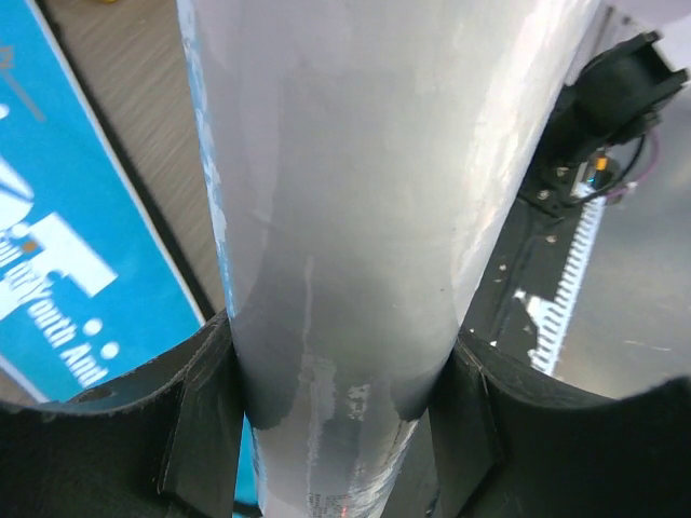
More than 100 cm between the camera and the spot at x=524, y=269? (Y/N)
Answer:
N.
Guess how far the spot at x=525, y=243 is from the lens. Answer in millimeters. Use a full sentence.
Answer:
The spot at x=525, y=243 appears at a camera distance of 479 mm.
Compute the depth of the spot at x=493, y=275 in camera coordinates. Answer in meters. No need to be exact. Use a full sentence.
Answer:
From where the picture was taken, the spot at x=493, y=275 is about 0.46 m away.
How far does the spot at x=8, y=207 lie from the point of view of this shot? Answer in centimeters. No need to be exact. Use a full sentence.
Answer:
From the lens, the spot at x=8, y=207 is about 35 cm away.
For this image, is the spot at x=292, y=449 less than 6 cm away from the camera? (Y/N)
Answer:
N.
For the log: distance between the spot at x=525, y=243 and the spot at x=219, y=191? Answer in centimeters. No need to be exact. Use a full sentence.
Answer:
The spot at x=219, y=191 lies at a distance from the spot at x=525, y=243 of about 47 cm.
